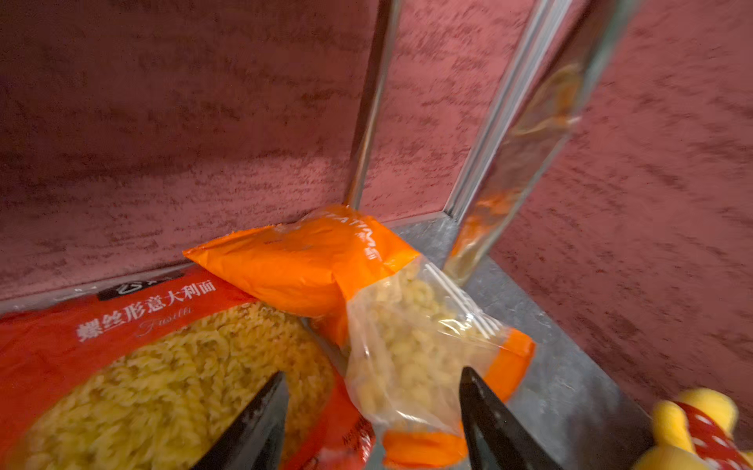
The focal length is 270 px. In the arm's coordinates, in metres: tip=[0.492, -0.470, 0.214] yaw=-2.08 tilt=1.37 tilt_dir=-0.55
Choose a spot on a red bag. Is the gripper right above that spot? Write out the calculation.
Red bag: pixel (163, 366)
Spot straight below the gripper: (336, 464)
Error right in the picture ≈ -0.110 m
Error up in the picture ≈ 0.037 m
Picture right, in the arm's axes = (cos(yaw), sin(yaw)) = (cos(-2.08), sin(-2.08)) = (-0.487, -0.873)
Picture up, in the arm's axes = (-sin(yaw), cos(yaw)) = (0.873, -0.487)
Move = error right * picture right + error up * picture up = -0.110 * (-0.487, -0.873) + 0.037 * (0.873, -0.487) = (0.086, 0.078) m
New position = tip + move = (0.492, -0.470) + (0.086, 0.078) = (0.578, -0.392) m
Distance to move = sqrt(0.086^2 + 0.078^2) = 0.116 m
Lined up (within 0.02 m)? 0.116 >= 0.02, so no
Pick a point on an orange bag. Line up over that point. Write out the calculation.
Orange bag: pixel (367, 293)
Spot straight below the gripper: (336, 464)
Error right in the picture ≈ 0.011 m
Error up in the picture ≈ 0.095 m
Picture right, in the arm's axes = (cos(yaw), sin(yaw)) = (cos(-2.08), sin(-2.08)) = (-0.487, -0.873)
Picture up, in the arm's axes = (-sin(yaw), cos(yaw)) = (0.873, -0.487)
Move = error right * picture right + error up * picture up = 0.011 * (-0.487, -0.873) + 0.095 * (0.873, -0.487) = (0.078, -0.056) m
New position = tip + move = (0.492, -0.470) + (0.078, -0.056) = (0.570, -0.526) m
Distance to move = sqrt(0.078^2 + (-0.056)^2) = 0.096 m
Lined up before the move (within 0.02 m)? 0.096 >= 0.02, so no
